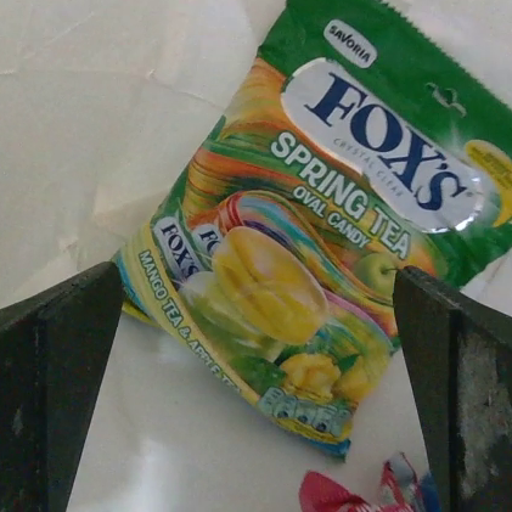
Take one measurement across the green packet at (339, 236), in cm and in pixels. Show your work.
Physical size ≈ 15.3 cm
Opposite edges: (231, 383), (463, 69)
Size in the image = √((463 - 231)² + (383 - 69)²) = 390 px
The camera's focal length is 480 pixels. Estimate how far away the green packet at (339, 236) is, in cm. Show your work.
Distance = focal length · physical size / size in the image = 480 · 15.3 / 390 = 18.8 cm
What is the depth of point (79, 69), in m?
0.274
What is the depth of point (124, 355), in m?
0.197
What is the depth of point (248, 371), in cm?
19.4
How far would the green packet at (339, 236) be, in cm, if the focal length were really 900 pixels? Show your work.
Distance = focal length · physical size / size in the image = 900 · 15.3 / 390 = 35.3 cm
